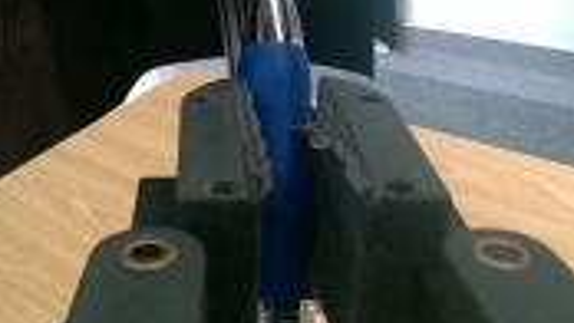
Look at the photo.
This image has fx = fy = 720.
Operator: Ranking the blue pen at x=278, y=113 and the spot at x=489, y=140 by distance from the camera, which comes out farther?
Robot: the spot at x=489, y=140
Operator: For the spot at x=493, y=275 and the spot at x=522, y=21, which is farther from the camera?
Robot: the spot at x=522, y=21
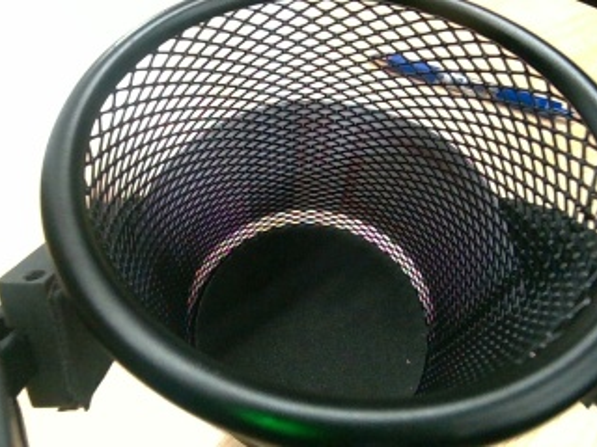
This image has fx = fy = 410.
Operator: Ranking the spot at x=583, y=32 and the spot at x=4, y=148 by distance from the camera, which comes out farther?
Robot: the spot at x=583, y=32
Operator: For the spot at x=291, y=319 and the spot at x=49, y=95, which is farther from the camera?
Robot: the spot at x=49, y=95
